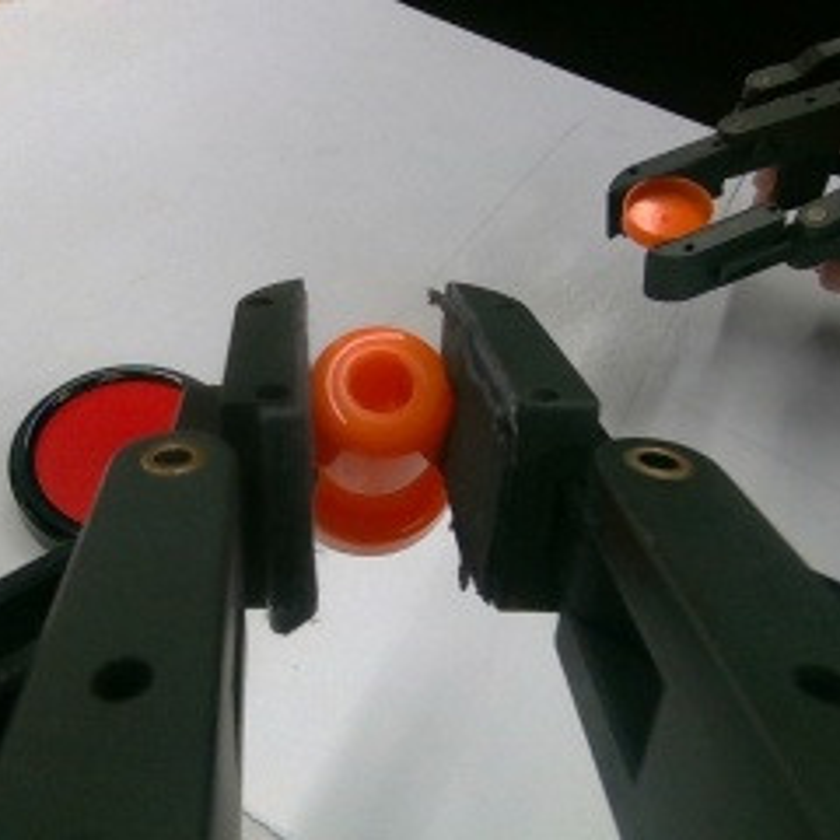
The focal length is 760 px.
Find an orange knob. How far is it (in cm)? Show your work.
Location: (379, 390)
Edges: (381, 330), (381, 551)
Size in the image = 551 - 330 = 221 px
Real size ≈ 3.0 cm
Distance = focal length · real size / size in the image = 760 · 3.0 / 221 = 10.3 cm
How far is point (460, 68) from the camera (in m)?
0.447
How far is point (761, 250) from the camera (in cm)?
22.9
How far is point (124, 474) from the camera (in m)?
0.072
